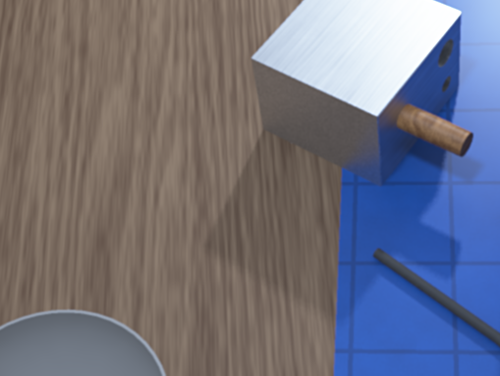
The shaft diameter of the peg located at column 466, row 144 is 1.4 cm.
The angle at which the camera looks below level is 53 deg.
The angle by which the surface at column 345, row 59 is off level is 0 deg.
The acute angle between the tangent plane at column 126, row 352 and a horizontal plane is 65 deg.
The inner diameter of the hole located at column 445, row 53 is 1.6 cm.
